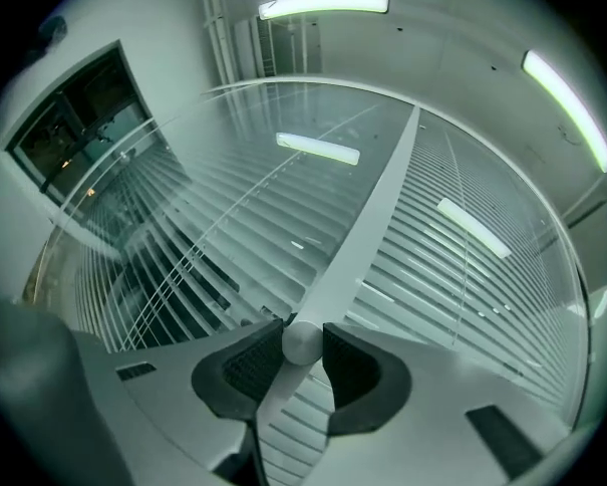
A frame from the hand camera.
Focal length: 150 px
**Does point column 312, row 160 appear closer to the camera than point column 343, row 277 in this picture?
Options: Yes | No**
No

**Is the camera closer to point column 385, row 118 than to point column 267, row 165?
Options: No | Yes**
No

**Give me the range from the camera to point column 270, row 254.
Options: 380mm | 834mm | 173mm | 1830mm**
173mm

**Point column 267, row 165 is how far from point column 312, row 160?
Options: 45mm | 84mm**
84mm

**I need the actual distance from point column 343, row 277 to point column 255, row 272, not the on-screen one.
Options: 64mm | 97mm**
97mm

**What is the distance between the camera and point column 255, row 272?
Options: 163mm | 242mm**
163mm

